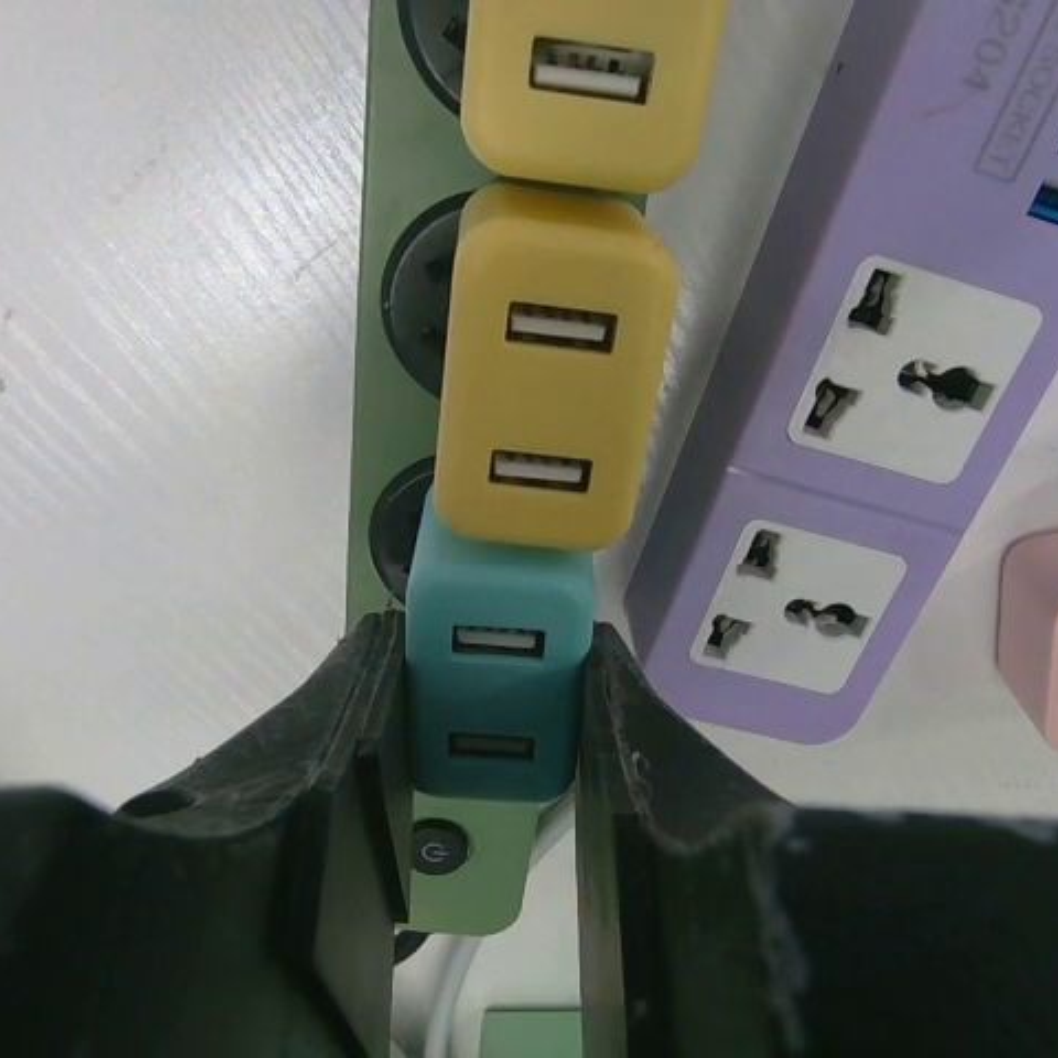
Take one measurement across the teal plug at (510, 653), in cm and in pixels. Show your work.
Physical span: about 2.3 cm
Edge pixels: (407, 641), (582, 663)
Span in pixels = sqrt((582 - 407)^2 + (663 - 641)^2) = 176 px
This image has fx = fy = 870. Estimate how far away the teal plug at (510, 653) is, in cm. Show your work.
Depth = focal length * physical span / span in pixels = 870 * 2.3 / 176 = 11.4 cm
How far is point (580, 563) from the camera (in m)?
0.115
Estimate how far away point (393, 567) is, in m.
0.163
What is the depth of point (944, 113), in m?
0.126
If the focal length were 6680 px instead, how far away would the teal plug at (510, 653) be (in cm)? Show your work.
Depth = focal length * physical span / span in pixels = 6680 * 2.3 / 176 = 87.3 cm
